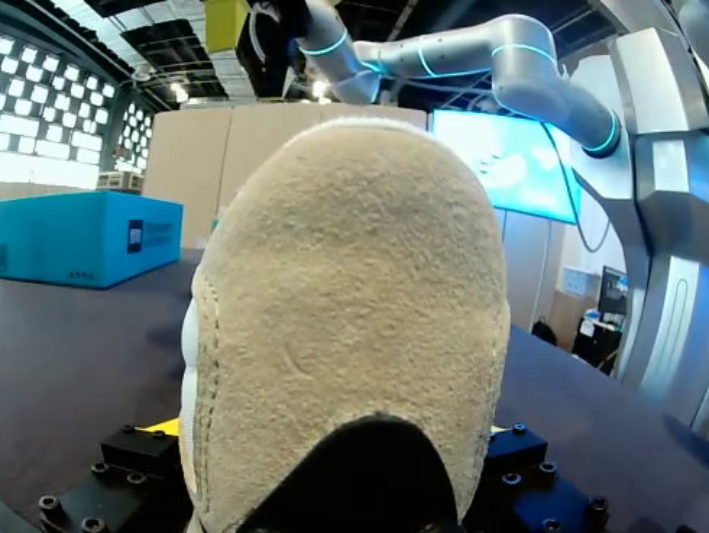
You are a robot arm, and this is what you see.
Relative to the camera, the surface at (145, 354) sits at a depth of 19 cm.
From the viewpoint of this photo, the surface at (174, 183) is 223 cm away.
The surface at (264, 175) lies at roughly 6 cm from the camera.
